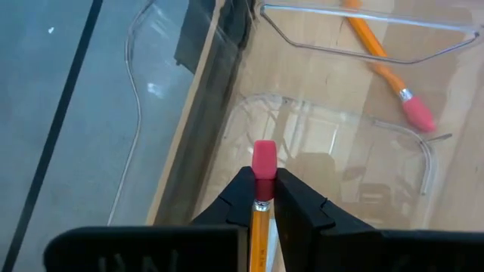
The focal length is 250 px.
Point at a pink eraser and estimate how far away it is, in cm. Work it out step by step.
Position in the image: (417, 112)
Edge pixels: (410, 98), (427, 131)
Apparent span = sqrt((427 - 410)**2 + (131 - 98)**2) = 37 px
Actual span ~ 2.5 cm
Distance from the camera = focal length * actual span / apparent span = 250 * 2.5 / 37 = 16.9 cm
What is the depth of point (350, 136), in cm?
17.3
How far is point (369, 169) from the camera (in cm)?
16.7
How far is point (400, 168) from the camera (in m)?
0.162
